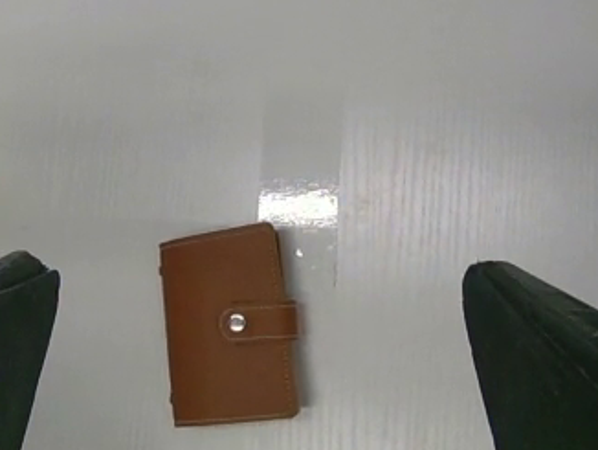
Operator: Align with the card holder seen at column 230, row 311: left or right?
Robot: left
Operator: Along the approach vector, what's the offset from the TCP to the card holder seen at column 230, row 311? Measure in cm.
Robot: 12.0 cm
